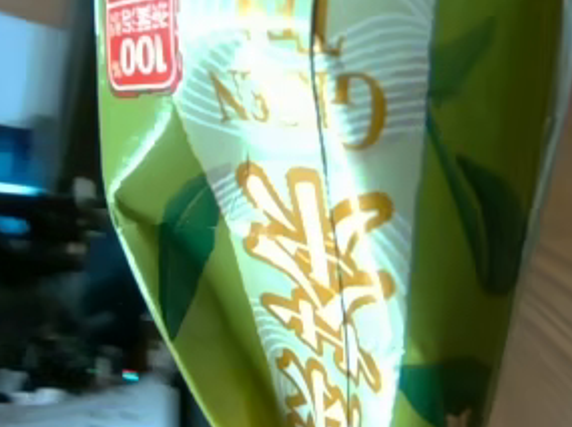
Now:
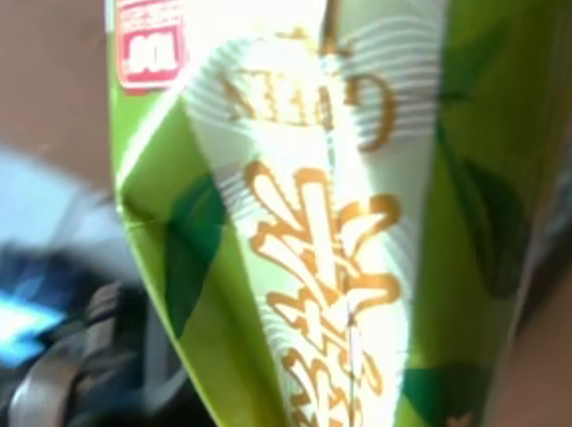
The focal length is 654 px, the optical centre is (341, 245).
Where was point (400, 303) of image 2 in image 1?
moved
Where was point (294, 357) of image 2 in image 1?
moved
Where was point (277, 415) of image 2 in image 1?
moved
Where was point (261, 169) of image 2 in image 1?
moved
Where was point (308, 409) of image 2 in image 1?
moved
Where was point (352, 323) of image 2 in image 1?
moved
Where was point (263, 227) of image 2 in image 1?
moved
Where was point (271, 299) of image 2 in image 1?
moved
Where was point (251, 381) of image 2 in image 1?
on the gripper
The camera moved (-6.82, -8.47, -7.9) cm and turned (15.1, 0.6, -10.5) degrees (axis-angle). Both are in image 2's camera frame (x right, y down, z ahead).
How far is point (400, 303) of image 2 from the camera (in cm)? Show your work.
In image 1: it moved, so can't triangulate
Depth ≈ 6.1 cm
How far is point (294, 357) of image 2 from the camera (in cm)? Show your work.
In image 1: it moved, so can't triangulate
Depth ≈ 7.3 cm
